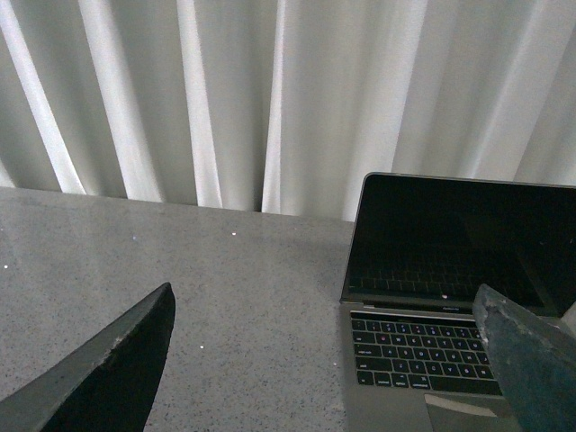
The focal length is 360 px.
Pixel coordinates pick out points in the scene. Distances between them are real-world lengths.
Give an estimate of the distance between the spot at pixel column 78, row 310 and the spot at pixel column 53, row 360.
around 7.7 cm

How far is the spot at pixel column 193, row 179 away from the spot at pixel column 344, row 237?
around 30.9 cm

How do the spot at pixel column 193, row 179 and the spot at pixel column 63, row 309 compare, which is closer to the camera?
the spot at pixel column 63, row 309

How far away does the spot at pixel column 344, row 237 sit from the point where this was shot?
around 64.0 cm

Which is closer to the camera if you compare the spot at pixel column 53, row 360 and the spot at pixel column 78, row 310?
the spot at pixel column 53, row 360

